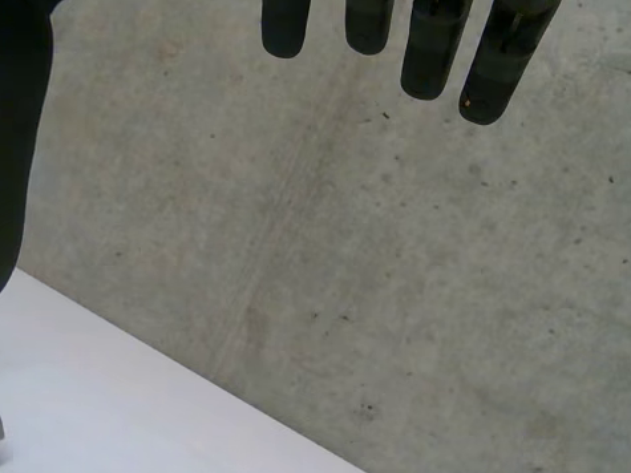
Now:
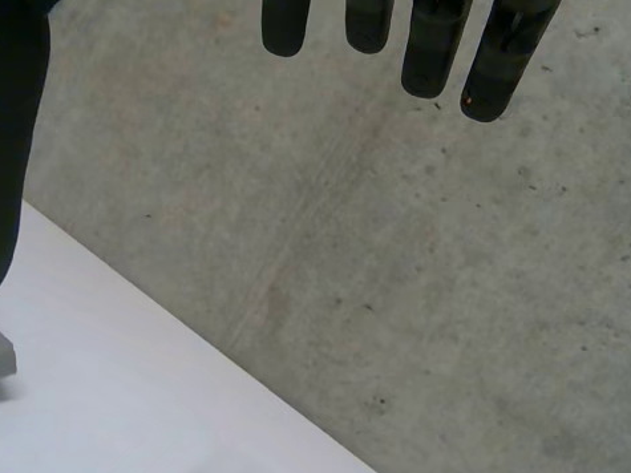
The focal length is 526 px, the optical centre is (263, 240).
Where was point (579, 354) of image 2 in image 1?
[549, 337]
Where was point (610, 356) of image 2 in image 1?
[577, 336]
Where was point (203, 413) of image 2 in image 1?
[197, 446]
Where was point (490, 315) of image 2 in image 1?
[461, 311]
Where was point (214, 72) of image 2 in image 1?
[166, 105]
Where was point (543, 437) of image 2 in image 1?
[526, 421]
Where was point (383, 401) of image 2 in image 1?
[370, 408]
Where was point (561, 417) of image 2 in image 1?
[539, 400]
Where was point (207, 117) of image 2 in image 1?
[165, 150]
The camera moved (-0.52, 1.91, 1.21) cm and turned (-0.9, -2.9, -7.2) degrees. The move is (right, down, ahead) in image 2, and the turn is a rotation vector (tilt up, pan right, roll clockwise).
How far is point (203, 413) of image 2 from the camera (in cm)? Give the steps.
In image 1: (197, 446)
Lens distortion: small
Corrected for the turn = (197, 446) rotated by (0.9, 2.9, 7.2) degrees = (200, 427)
Parallax in y = 427 - 413 = 14 px
Pixels from centre = 427 - 240 = 187 px
Depth = (focal length · move down - pixels from centre · move ahead) / parallax = (526 · 1.91 - 187 · 1.21) / 14 = (1004.66 - 226.27) / 14 = 778.39 / 14 = 55.6 cm
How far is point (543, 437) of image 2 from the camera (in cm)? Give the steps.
In image 1: (526, 421)
Lens distortion: small
Corrected for the turn = (526, 421) rotated by (0.9, 2.9, 7.2) degrees = (533, 450)
Parallax in y = 450 - 437 = 13 px
Pixels from centre = 450 - 240 = 210 px
Depth = (focal length · move down - pixels from centre · move ahead) / parallax = (526 · 1.91 - 210 · 1.21) / 13 = (1004.66 - 254.1) / 13 = 750.56 / 13 = 57.7 cm
